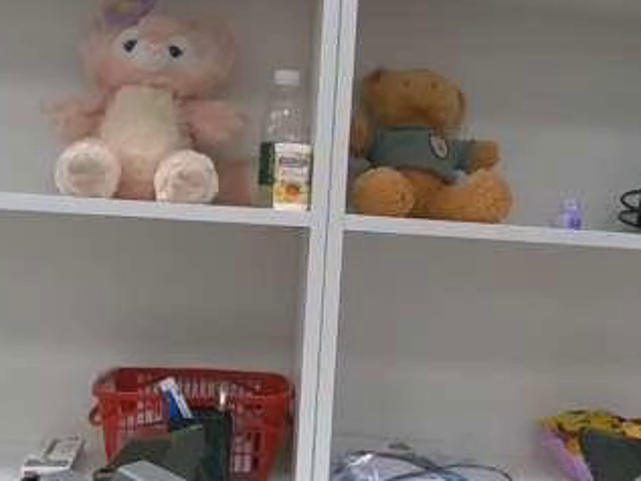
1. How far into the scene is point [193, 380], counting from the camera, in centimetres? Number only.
112.3
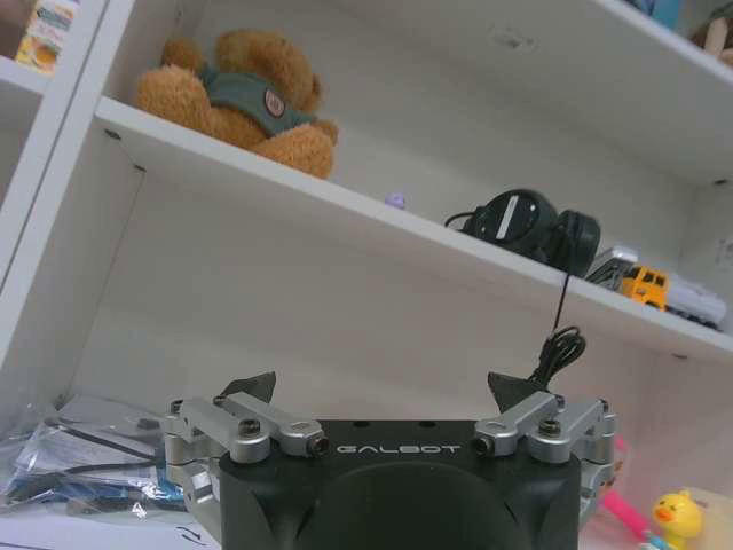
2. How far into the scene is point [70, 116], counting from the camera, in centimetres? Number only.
37.2
